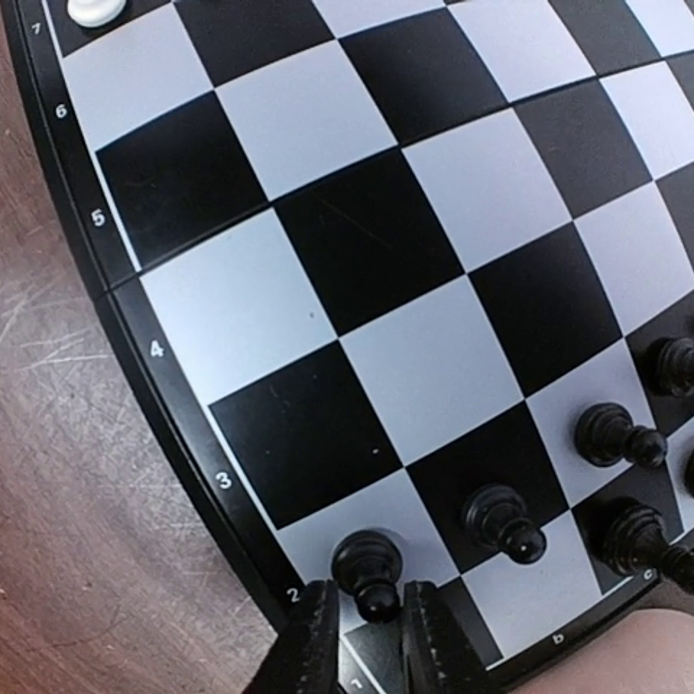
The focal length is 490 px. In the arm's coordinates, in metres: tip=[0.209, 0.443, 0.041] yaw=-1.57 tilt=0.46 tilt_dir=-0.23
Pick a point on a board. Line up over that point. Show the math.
Board: pixel (382, 237)
Going straight down, the gripper lands at: (371, 605)
Error right in the image ≈ 0.005 m
Error up in the image ≈ 0.078 m
Image right, in the arm's axes = (cos(yaw), sin(yaw)) = (cos(-1.57), sin(-1.57)) = (0.001, -1.000)
Image up, in the arm's axes = (-sin(yaw), cos(yaw)) = (1.000, 0.001)
Move = error right × image right + error up × image up = 0.005 × (0.001, -1.000) + 0.078 × (1.000, 0.001) = (0.078, -0.005) m
Goal = tip + move = (0.209, 0.443) + (0.078, -0.005) = (0.287, 0.438) m
Distance to move = √(0.078² + (-0.005)²) = 0.078 m
Lined up before the move (within 0.02 m)? 0.078 ≥ 0.02, so no
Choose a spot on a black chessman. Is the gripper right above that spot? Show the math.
Black chessman: pixel (498, 524)
Going straight down, the gripper lands at: (371, 605)
Error right in the image ≈ 0.028 m
Error up in the image ≈ 0.016 m
Image right, in the arm's axes = (cos(yaw), sin(yaw)) = (cos(-1.57), sin(-1.57)) = (0.001, -1.000)
Image up, in the arm's axes = (-sin(yaw), cos(yaw)) = (1.000, 0.001)
Move = error right × image right + error up × image up = 0.028 × (0.001, -1.000) + 0.016 × (1.000, 0.001) = (0.016, -0.028) m
Goal = tip + move = (0.209, 0.443) + (0.016, -0.028) = (0.225, 0.415) m
Distance to move = √(0.016² + (-0.028)²) = 0.032 m
Lined up (within 0.02 m)? 0.032 ≥ 0.02, so no
